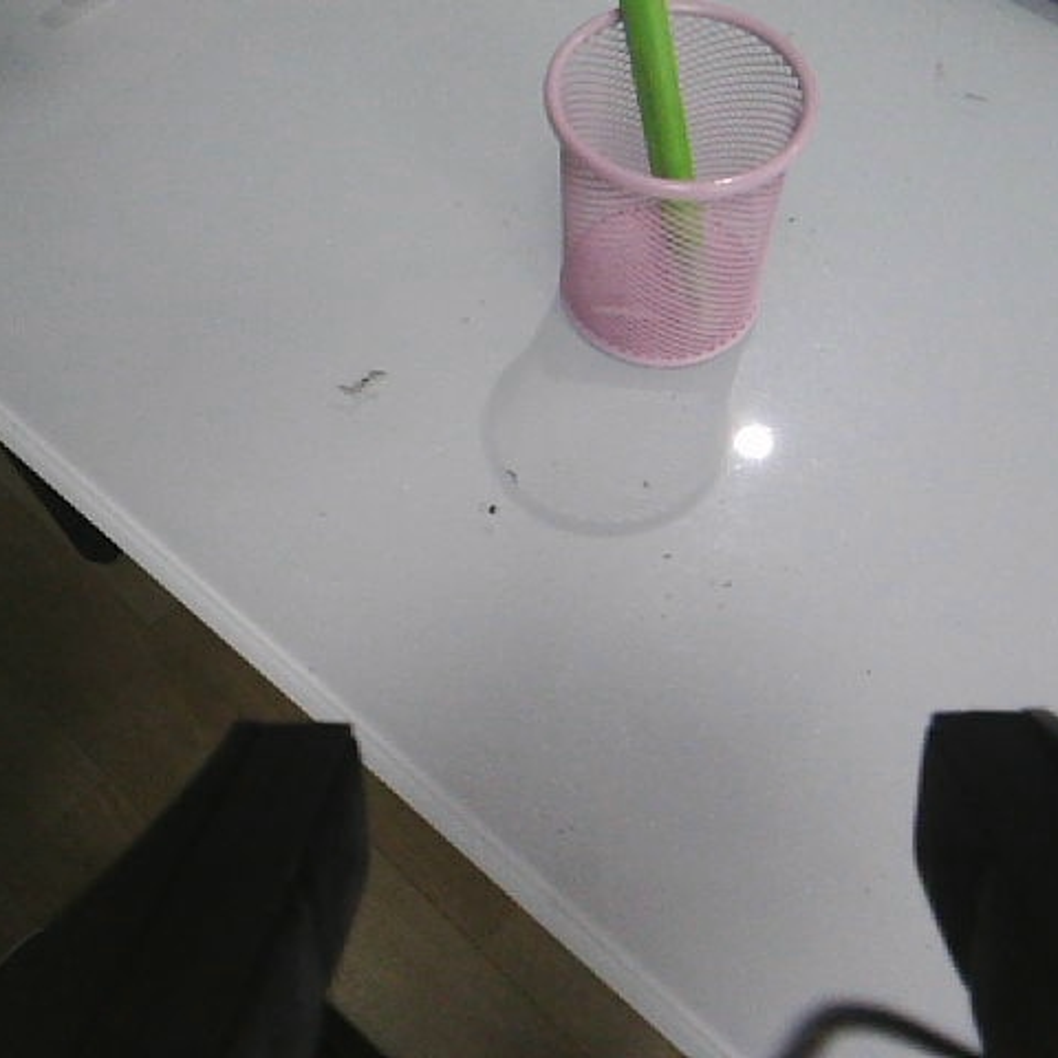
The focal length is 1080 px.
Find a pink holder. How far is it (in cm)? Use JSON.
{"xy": [662, 254], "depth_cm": 36.9}
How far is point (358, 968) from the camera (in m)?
1.069
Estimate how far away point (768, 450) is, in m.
0.408
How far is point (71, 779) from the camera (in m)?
1.159
